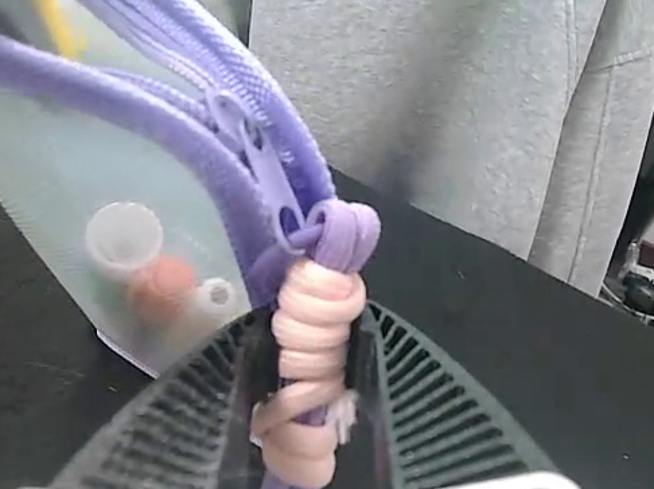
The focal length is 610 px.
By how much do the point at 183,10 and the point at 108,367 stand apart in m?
0.196

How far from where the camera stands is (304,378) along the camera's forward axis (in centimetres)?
12.5

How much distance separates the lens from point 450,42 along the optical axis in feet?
1.346

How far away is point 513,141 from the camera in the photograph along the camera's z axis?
419mm

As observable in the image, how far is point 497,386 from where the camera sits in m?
0.305

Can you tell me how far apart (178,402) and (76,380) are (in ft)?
0.612

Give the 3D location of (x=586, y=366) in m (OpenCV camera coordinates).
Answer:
(0.141, 0.066, 0.325)

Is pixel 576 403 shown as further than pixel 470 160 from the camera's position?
No

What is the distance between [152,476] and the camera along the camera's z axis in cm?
9.0

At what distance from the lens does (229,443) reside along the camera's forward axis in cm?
9.9

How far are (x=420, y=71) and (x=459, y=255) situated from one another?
0.473 ft

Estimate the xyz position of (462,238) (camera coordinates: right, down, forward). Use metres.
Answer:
(0.086, -0.004, 0.381)

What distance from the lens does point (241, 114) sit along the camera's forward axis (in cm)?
12.4

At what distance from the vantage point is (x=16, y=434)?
0.820 feet

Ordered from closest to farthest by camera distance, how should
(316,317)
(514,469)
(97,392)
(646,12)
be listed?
1. (514,469)
2. (316,317)
3. (97,392)
4. (646,12)

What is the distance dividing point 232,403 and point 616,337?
30.2cm

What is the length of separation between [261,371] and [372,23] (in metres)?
0.357

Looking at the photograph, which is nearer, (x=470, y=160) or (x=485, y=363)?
(x=485, y=363)

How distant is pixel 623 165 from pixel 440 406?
1.316 ft

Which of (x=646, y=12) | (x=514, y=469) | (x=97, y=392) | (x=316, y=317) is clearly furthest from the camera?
(x=646, y=12)

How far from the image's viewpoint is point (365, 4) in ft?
1.384

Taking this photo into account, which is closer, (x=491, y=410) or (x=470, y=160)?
(x=491, y=410)

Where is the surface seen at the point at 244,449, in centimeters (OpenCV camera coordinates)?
(-1.3, 3.3, 10.1)
